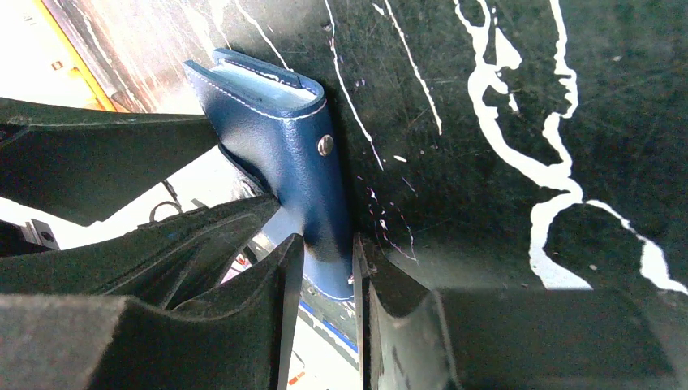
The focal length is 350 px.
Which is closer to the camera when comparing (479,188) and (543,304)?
(543,304)

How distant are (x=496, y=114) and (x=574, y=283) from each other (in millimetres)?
43

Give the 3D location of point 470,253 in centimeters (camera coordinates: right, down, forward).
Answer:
(3.6, 1.6, 10.1)

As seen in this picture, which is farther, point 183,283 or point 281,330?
point 183,283

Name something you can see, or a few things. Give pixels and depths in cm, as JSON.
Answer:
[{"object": "holder", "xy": [276, 122], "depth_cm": 10.4}]

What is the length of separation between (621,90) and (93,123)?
0.151 meters

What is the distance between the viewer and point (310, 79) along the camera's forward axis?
11.1 cm

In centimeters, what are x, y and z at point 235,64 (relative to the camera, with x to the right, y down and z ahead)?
(-4.3, -5.3, 13.8)

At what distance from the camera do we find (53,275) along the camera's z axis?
0.277ft

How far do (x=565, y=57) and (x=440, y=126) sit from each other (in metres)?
0.031

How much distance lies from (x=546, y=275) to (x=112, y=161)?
0.153 meters

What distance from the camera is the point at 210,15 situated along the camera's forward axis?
137mm

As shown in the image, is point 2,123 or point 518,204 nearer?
point 518,204

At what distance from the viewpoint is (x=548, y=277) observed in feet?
0.274

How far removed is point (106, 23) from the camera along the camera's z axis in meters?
0.284

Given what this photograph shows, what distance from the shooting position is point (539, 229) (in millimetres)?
77

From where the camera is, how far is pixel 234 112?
0.124 metres

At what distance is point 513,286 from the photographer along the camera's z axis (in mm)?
95
